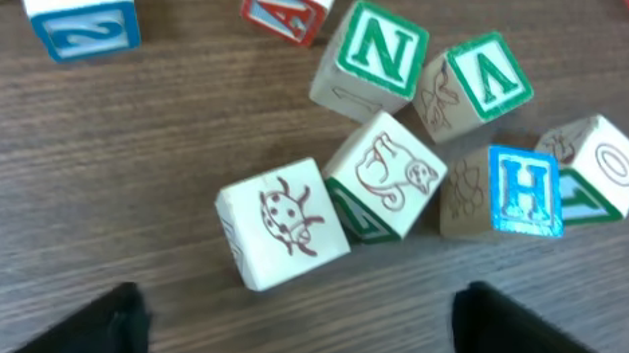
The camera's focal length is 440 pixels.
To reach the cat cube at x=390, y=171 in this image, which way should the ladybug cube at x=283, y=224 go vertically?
up
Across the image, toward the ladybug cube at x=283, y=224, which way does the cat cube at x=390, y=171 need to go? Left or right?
left
